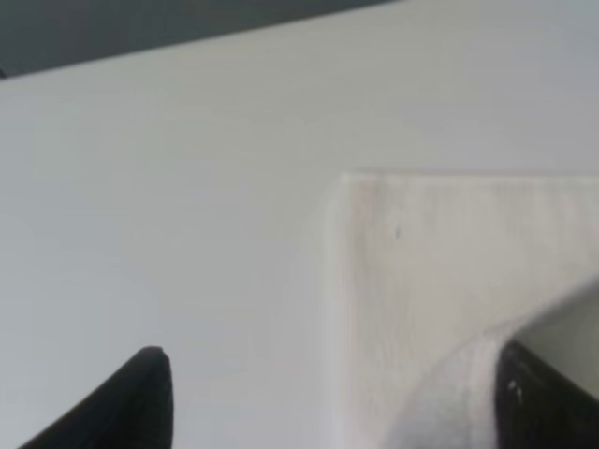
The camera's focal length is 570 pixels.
Question: what is distance of pixel (232, 13) to the camera
In inches, please.
Answer: 13.5 in

Question: what is distance of pixel (125, 77) to the camera
In inches, please.
Answer: 12.8 in

Question: what is distance of pixel (468, 143) to the camera
In inches, please.
Answer: 11.9 in

Question: what is distance of pixel (472, 141) to the camera
In inches, please.
Answer: 12.0 in

Question: what is distance of pixel (589, 173) to the camera
In inches, please.
Answer: 11.6 in

Question: what is distance of pixel (430, 72) to the camera
In inches, please.
Answer: 12.7 in

Question: What's the camera depth reading for pixel (561, 233), in inches?
Answer: 11.1 in

Question: Compute the norm of the vector from pixel (125, 77) to pixel (472, 141). In inches, please.
Answer: 7.7 in

